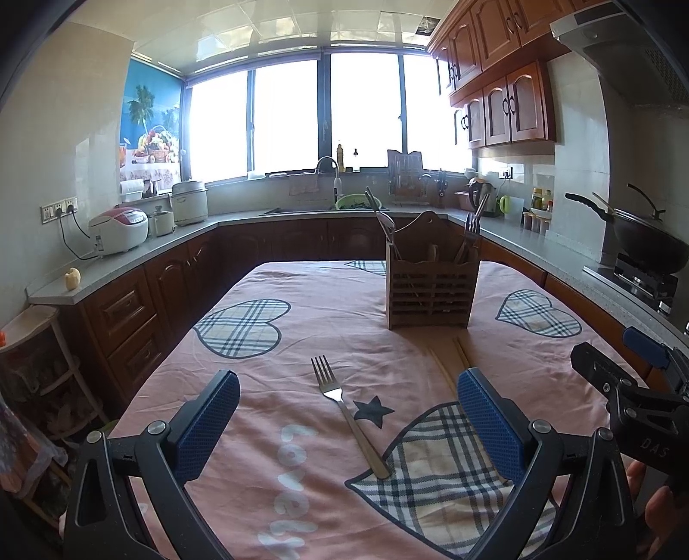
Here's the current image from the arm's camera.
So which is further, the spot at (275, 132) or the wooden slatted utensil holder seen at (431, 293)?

The spot at (275, 132).

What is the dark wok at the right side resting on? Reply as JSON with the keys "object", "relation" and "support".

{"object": "wok", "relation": "on", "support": "stove"}

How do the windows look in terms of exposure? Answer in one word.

Overexposed

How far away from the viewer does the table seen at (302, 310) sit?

About 19.7in.

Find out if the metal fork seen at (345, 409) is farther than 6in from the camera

Yes.

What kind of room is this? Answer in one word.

Kitchen

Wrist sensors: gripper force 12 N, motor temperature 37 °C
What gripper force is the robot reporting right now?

It reports 12 N.

